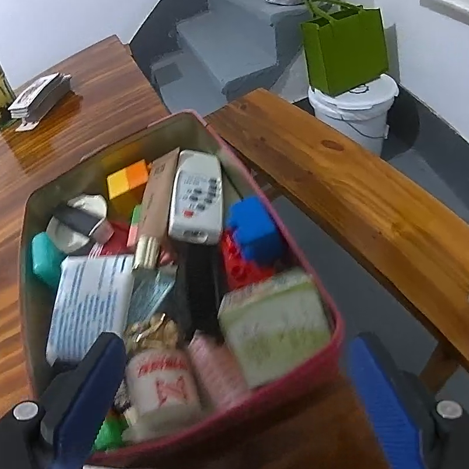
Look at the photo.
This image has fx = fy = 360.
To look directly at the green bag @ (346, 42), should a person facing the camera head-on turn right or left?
left
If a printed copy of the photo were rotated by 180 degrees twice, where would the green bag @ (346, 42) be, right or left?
right
